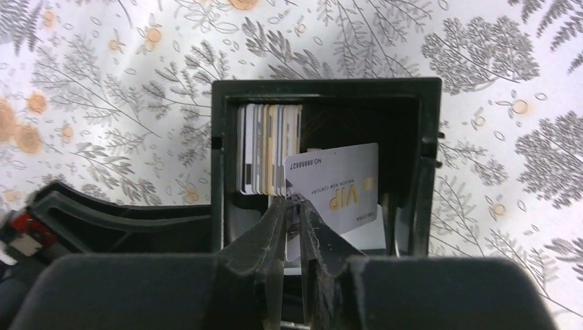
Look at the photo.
> How far apart, point to point, are the surface at (x=351, y=103) and the surface at (x=175, y=204), in meters? Return JSON.
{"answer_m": 0.19}
> i need the depth for the surface at (x=440, y=181)
Measure in meters. Return JSON.
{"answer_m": 0.22}
> Please compute the straight-line distance between the surface at (x=237, y=45) and the surface at (x=479, y=234). Measure in meters. Return JSON.
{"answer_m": 0.23}
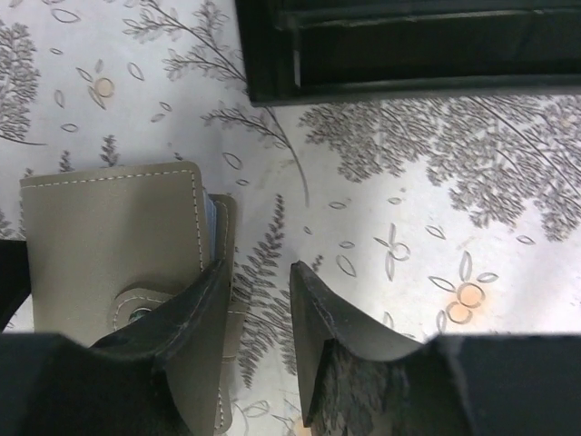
> How far apart, point to point, are the surface at (x=432, y=292) and the surface at (x=174, y=409), in meters? Return JSON.
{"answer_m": 0.12}
> i need the depth for the surface at (x=160, y=329)
Measure in meters. Return JSON.
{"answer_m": 0.08}
> Please compute the straight-line distance between the surface at (x=345, y=113) and the surface at (x=160, y=329). Measure in meters. Return JSON.
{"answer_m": 0.10}
